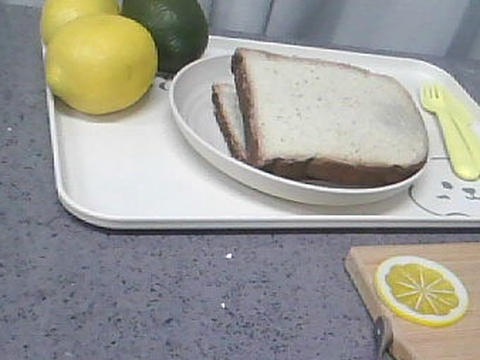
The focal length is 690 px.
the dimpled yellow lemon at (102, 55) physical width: 7.4 centimeters
